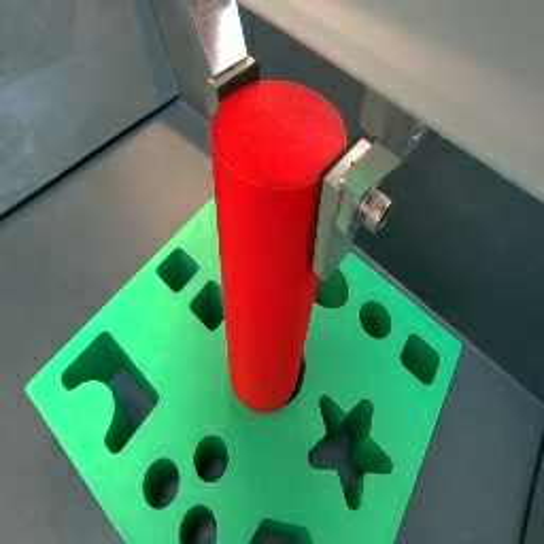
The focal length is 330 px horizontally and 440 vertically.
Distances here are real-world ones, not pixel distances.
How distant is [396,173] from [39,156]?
0.377m

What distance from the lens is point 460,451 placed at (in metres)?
0.276

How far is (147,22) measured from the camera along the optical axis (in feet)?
1.421

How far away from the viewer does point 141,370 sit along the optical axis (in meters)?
0.234

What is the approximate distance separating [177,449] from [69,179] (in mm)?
287

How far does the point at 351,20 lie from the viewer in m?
0.072

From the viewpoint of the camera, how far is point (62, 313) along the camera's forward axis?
0.303 m

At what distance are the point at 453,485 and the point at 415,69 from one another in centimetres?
28.0

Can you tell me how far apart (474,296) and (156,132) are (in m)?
0.386

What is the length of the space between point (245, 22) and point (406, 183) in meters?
0.218

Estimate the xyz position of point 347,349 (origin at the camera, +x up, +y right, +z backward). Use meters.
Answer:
(-0.045, 0.063, -0.254)

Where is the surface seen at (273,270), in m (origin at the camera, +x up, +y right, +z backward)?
(0.000, 0.003, -0.138)

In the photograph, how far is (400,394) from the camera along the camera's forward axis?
9.50 inches

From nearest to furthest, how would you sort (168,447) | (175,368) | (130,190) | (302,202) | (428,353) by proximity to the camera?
(302,202) < (168,447) < (175,368) < (428,353) < (130,190)

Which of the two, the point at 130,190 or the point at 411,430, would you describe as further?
the point at 130,190

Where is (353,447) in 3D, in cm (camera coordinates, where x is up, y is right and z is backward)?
(-10.3, 6.9, -25.9)

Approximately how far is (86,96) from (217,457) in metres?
0.345

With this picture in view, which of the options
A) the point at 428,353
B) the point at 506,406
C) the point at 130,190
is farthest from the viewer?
the point at 130,190

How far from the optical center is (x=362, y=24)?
7.1 centimetres

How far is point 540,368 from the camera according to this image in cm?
29.3

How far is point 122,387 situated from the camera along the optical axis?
276mm

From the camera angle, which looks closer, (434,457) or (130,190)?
(434,457)

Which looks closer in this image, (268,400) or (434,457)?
(268,400)
